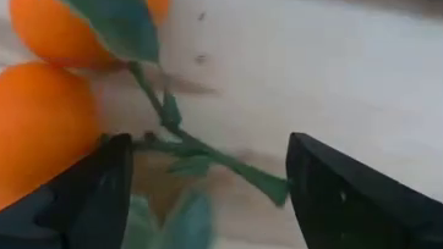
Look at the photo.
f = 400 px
Q: in the cam frame, jaws up or down toward the oranges @ (x=64, y=64)
A. down B. up
A: B.
Q: Looking at the image, is the oranges @ (x=64, y=64) situated on the gripper's left or right?
A. right B. left
A: B.
Q: Would moving the gripper 0.3 in in its pointing direction leave it still before the oranges @ (x=64, y=64)?
A. Yes B. No
A: A.
